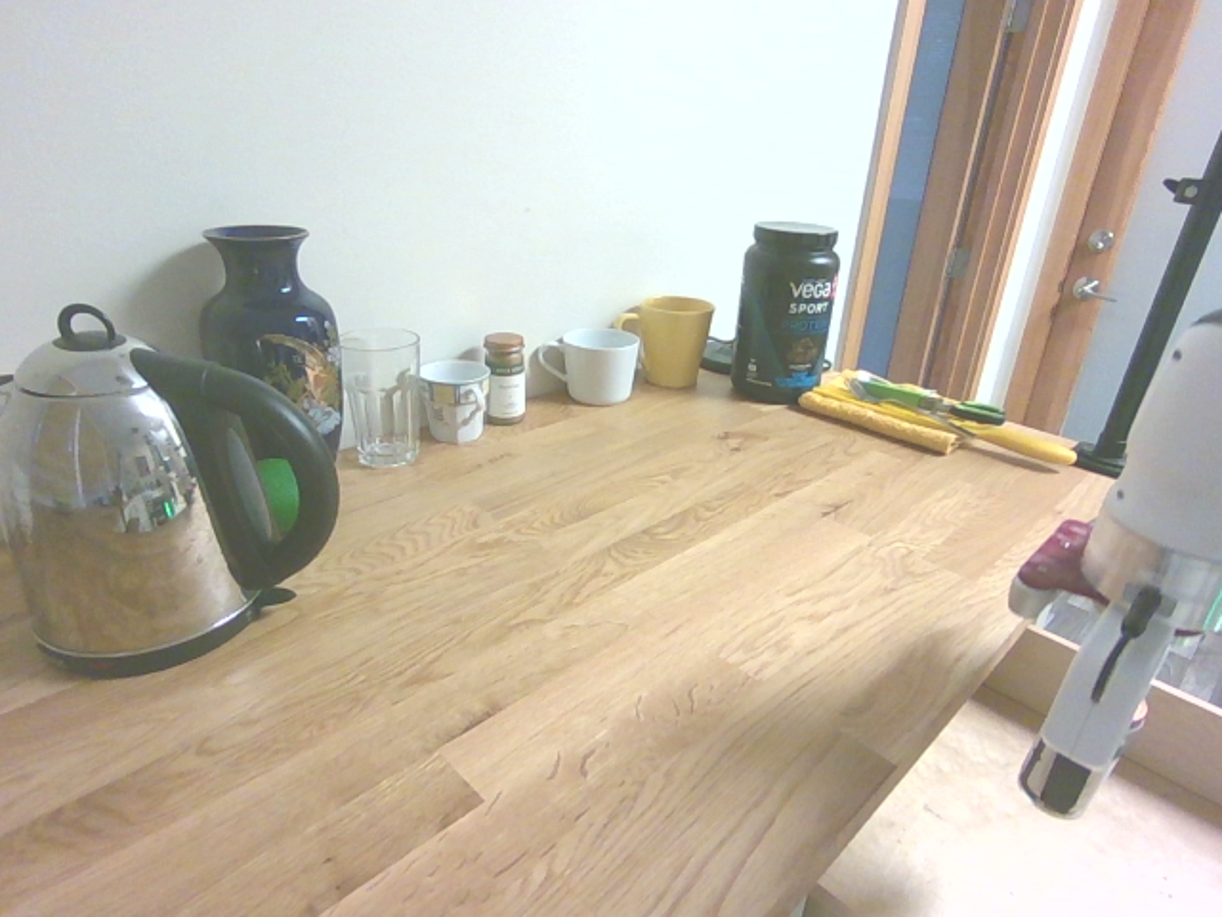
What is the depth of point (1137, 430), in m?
0.42
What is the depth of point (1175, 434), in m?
0.40
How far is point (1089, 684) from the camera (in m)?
0.41
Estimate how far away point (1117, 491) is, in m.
0.44
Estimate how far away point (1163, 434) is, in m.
0.40
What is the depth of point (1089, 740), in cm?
41.5
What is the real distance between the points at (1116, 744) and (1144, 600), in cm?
8.1
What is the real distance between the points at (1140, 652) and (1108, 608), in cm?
4.1
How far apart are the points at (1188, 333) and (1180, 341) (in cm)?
0.5
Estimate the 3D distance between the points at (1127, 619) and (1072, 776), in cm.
16.2
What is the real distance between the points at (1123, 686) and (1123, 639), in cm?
2.8
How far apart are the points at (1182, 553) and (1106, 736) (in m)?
0.11
